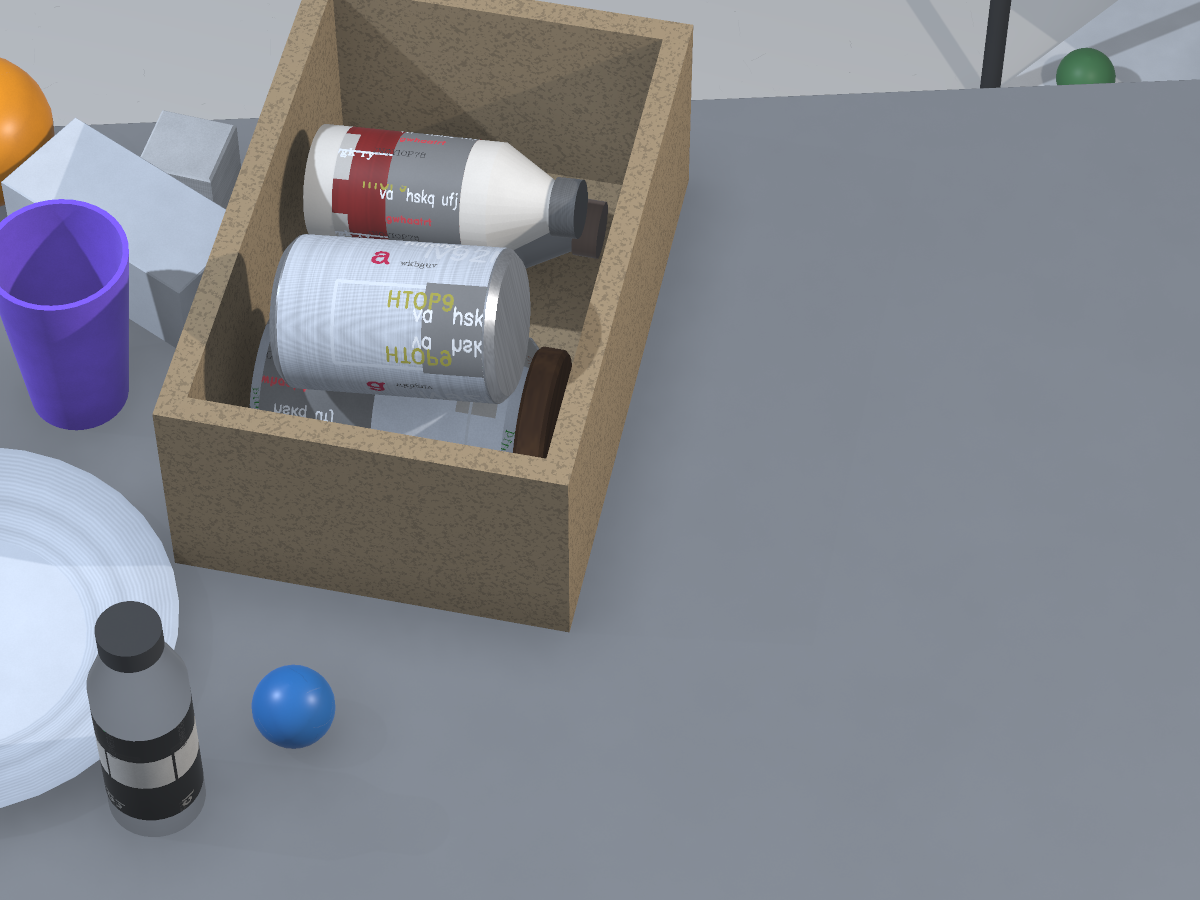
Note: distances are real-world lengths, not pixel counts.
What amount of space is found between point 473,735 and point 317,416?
0.575ft

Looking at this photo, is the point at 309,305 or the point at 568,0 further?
the point at 568,0

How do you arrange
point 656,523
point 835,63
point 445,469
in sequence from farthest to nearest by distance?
point 835,63
point 656,523
point 445,469

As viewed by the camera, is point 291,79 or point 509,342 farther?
point 291,79

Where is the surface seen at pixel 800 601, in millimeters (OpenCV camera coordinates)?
(99, 74, 1852)

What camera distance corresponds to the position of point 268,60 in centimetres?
331.6

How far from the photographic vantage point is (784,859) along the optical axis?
1763 mm

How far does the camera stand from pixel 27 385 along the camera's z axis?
1.902 m

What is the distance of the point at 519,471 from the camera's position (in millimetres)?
1750

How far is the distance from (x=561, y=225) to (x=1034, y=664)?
1.051 ft

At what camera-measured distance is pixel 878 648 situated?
1835 millimetres

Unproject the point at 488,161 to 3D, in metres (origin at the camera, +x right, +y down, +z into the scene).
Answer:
(-0.056, -0.144, 1.877)

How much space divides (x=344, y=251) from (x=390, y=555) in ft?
0.497

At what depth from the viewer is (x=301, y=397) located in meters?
1.839

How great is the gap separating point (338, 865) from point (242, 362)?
0.272 metres

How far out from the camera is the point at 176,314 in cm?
192.1

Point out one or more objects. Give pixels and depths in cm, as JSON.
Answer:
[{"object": "cup", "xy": [67, 309], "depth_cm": 182.3}, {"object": "bottle", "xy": [434, 190], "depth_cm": 187.6}]

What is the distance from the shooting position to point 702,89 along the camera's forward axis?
329.5cm
